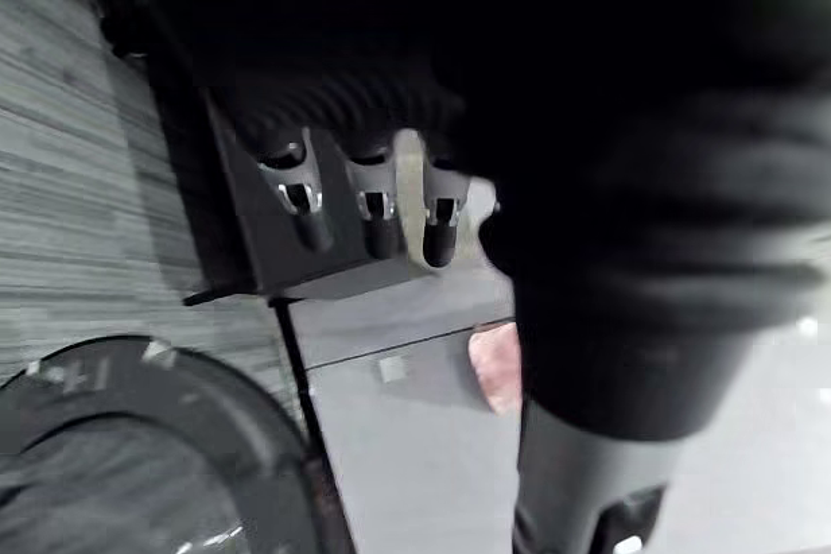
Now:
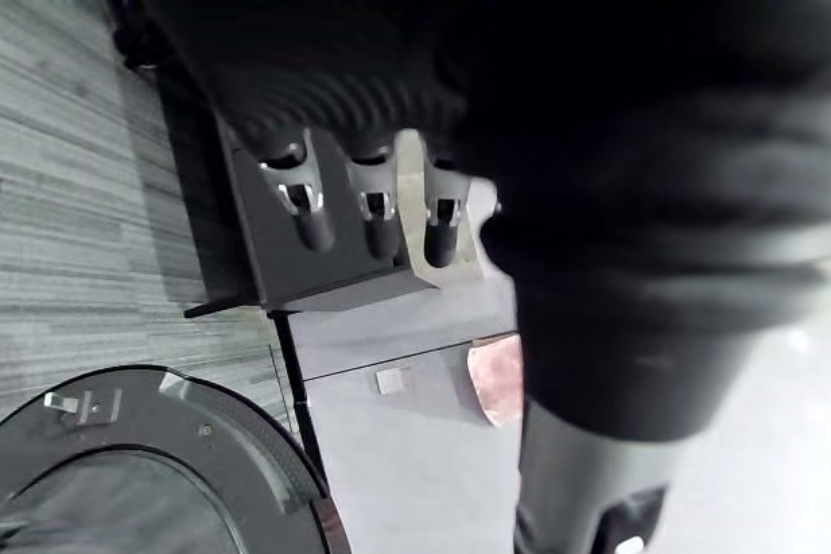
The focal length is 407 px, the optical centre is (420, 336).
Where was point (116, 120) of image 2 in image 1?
[107, 108]
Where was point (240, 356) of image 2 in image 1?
[241, 345]
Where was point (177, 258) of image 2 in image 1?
[173, 246]
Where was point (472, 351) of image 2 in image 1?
[473, 337]
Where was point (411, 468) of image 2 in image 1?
[414, 455]
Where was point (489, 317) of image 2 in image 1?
[490, 303]
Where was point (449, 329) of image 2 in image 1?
[450, 316]
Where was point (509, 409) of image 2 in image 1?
[512, 395]
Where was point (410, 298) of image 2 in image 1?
[409, 285]
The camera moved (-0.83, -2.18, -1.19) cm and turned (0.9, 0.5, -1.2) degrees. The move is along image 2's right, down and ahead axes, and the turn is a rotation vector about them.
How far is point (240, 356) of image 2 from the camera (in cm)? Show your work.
In image 1: (241, 345)
Lens distortion: small
With the camera's turn undone = (241, 345) rotated by (-0.9, -0.5, 1.2) degrees = (236, 348)
Disparity in y = 348 - 356 = -8 px, too small to triangulate
Depth: about 112.5 cm
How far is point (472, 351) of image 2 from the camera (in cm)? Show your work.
In image 1: (473, 337)
Lens distortion: small
With the camera's turn undone = (473, 337) rotated by (-0.9, -0.5, 1.2) degrees = (469, 344)
Disparity in y = 344 - 351 = -7 px, too small to triangulate
Depth: about 119.3 cm
